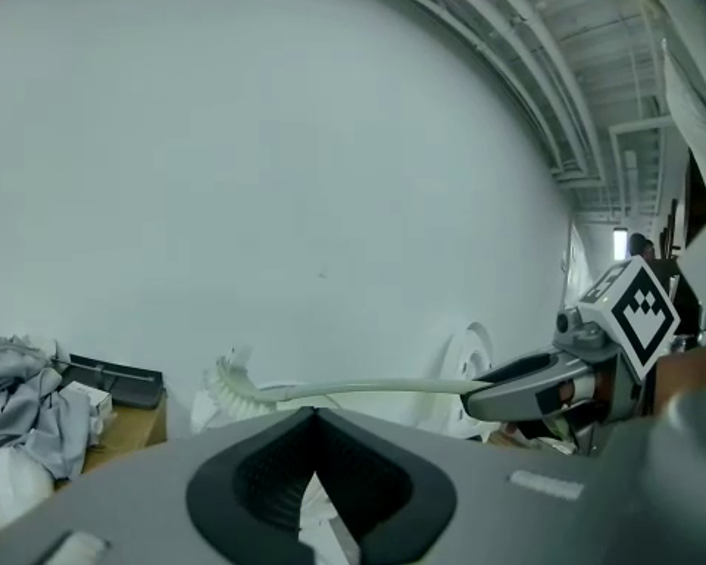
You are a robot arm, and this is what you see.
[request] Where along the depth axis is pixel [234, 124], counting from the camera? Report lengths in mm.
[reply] 457
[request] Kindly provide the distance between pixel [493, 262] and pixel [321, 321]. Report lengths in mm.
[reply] 934
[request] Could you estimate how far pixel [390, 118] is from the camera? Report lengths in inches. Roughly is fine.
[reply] 27
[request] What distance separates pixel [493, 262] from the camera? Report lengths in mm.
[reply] 1062
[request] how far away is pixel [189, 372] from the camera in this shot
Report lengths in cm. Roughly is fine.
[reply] 43
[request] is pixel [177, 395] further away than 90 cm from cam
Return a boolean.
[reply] False
